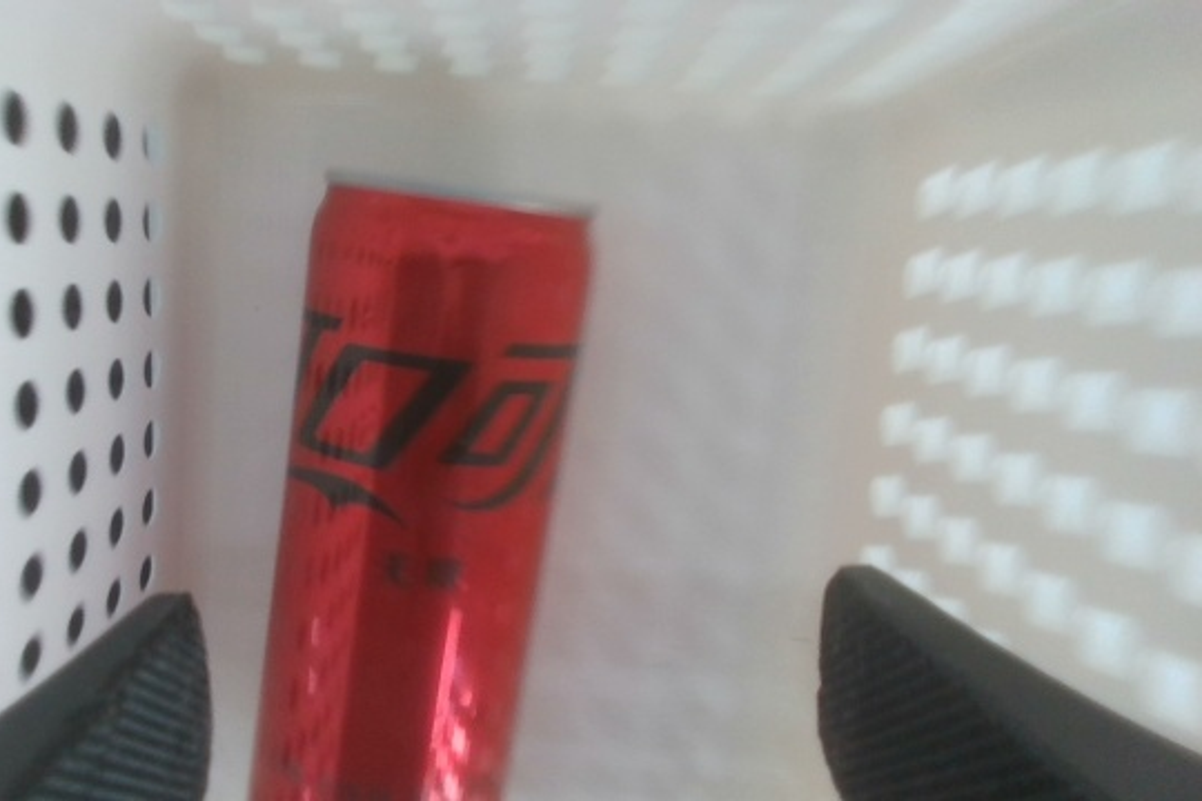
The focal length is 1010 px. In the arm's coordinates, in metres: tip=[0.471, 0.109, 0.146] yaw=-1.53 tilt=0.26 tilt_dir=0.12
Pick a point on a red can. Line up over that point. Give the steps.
Red can: pixel (435, 477)
Where the gripper would land: (520, 514)
Gap right in the picture ≈ -0.016 m
Gap up in the picture ≈ 0.009 m
Picture right, in the arm's axes = (cos(yaw), sin(yaw)) = (cos(-1.53), sin(-1.53)) = (0.041, -0.999)
Picture up, in the arm's axes = (-sin(yaw), cos(yaw)) = (0.999, 0.041)
Move = gap right * picture right + gap up * picture up = -0.016 * (0.041, -0.999) + 0.009 * (0.999, 0.041) = (0.008, 0.016) m
Target = tip + move = (0.471, 0.109) + (0.008, 0.016) = (0.479, 0.125) m
Length of the move = sqrt(0.008^2 + 0.016^2) = 0.018 m
Already lined up (within 0.02 m)? 0.018 < 0.02, so yes
